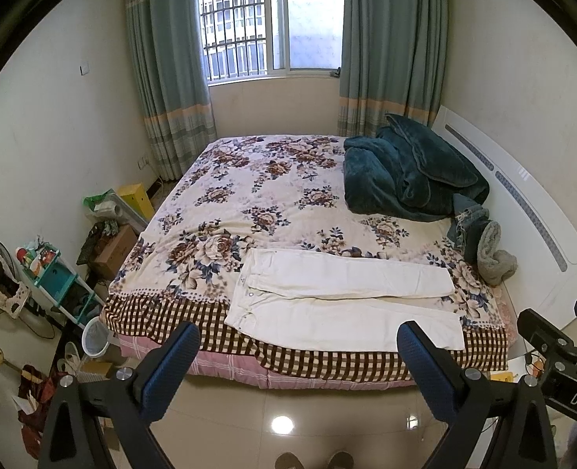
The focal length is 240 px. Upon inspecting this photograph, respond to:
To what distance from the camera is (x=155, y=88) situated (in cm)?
165.2

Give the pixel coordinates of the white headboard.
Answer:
[538,229]

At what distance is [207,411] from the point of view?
34.38 inches

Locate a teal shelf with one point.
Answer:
(56,280)

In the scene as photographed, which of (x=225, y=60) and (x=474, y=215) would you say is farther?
(x=225, y=60)

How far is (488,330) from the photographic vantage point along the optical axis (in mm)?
637

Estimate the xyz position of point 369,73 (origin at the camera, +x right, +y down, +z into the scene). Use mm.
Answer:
(627, -1316, 1530)

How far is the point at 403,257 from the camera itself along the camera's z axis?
0.936 meters

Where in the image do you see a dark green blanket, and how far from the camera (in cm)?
(409,178), 103.8 cm

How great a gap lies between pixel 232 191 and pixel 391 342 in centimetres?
108.9

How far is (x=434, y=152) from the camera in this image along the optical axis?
1035 millimetres

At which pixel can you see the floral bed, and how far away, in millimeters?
(264, 198), 1244 millimeters

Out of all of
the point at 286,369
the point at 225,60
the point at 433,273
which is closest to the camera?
the point at 286,369

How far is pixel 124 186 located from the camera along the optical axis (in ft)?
6.048

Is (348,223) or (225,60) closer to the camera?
(348,223)

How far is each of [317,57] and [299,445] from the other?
268.2cm

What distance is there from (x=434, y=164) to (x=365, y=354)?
0.953 metres

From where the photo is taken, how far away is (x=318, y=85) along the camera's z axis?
1.739 metres

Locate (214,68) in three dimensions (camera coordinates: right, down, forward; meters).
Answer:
(-0.724, -1.605, 1.822)

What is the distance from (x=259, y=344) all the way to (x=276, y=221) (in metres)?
0.581

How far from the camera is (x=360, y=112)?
176.8 cm
